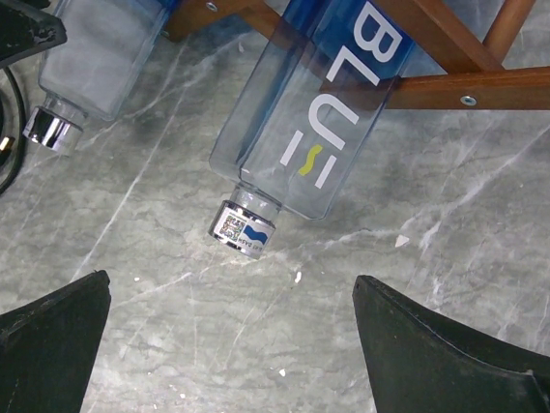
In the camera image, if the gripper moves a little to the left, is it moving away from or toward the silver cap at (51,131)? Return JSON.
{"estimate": "toward"}

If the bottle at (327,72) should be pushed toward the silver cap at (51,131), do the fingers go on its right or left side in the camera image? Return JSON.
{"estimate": "right"}

